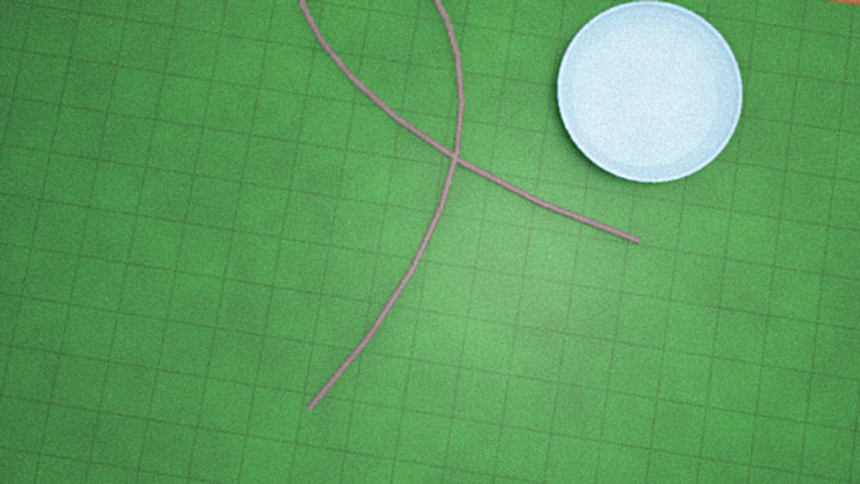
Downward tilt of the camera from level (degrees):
87°
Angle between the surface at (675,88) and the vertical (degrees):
90°
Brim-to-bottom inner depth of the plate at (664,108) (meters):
0.012 metres
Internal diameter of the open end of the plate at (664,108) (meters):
0.150 metres
